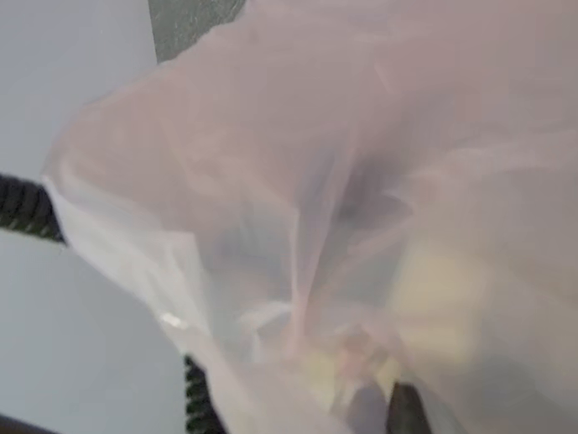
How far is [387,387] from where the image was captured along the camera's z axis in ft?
0.32

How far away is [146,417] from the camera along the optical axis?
776 mm

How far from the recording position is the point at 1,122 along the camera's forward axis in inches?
27.84

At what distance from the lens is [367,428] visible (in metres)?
0.09

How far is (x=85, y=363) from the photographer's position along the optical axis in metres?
0.75

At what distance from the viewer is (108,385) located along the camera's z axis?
2.493 ft

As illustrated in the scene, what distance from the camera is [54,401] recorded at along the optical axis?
2.431 ft

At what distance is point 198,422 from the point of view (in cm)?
13.3

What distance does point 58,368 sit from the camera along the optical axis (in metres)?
0.74
